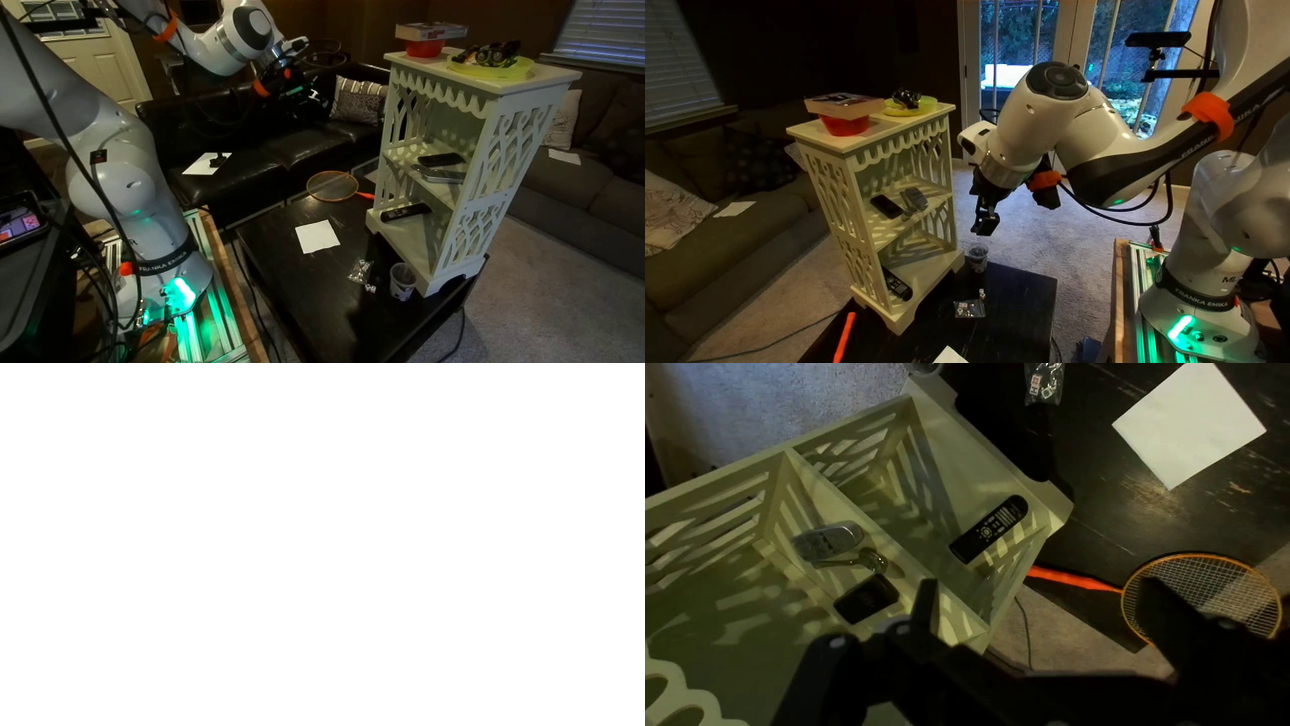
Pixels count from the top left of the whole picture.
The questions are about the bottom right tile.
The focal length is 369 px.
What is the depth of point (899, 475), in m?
0.856
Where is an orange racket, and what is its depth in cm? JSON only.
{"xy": [1204, 580], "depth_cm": 78.3}
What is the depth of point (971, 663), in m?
0.092
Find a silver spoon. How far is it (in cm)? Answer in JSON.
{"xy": [872, 560], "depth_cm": 53.0}
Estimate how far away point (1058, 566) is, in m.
0.913
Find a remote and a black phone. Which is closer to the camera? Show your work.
Remote: at (991, 528), depth ≈ 78.7 cm
Black phone: at (866, 598), depth ≈ 57.4 cm
Comparison: 57.4 < 78.7
Answer: black phone
